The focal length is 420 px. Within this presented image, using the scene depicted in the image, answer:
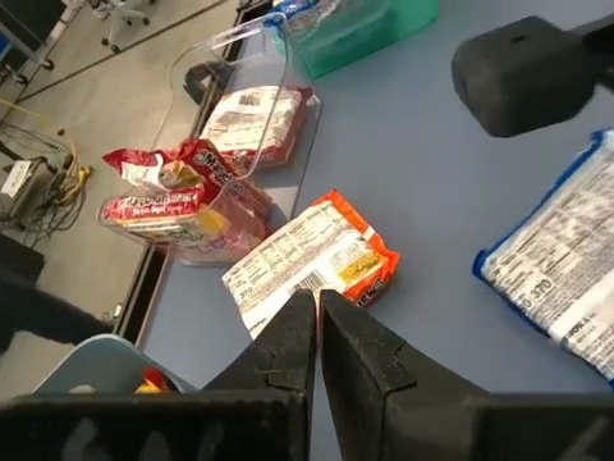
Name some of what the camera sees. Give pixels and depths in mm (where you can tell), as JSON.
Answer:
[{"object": "clear bin", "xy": [248, 71]}, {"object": "orange packet", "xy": [312, 256], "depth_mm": 339}]

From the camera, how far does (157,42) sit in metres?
3.202

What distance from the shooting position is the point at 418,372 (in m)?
0.065

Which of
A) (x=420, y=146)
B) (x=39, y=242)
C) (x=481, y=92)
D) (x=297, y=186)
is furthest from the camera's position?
(x=39, y=242)

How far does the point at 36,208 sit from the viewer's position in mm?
2723

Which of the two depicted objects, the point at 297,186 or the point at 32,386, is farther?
the point at 32,386

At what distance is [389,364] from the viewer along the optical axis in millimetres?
67

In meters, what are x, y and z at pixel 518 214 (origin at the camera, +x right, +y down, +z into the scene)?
(0.153, -0.012, 0.311)

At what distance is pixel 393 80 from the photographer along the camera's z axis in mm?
450

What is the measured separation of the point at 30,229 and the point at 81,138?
0.782m

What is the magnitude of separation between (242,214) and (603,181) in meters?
0.258

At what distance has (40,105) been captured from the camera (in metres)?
3.862

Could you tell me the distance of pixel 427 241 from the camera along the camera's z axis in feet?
1.096

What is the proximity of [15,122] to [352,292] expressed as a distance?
449.5 centimetres

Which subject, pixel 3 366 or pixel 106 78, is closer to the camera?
pixel 3 366

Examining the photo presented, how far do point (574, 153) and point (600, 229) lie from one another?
0.088 meters

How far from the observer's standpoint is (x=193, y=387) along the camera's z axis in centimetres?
33.2

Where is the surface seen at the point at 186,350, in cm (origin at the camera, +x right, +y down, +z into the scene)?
(-11.8, 11.6, 39.3)
